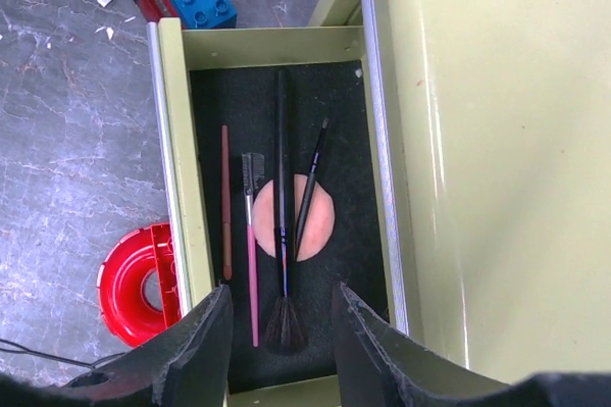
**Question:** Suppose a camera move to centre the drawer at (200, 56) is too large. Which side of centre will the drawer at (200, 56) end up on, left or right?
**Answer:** right

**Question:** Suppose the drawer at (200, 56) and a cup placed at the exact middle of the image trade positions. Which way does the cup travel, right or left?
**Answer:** left

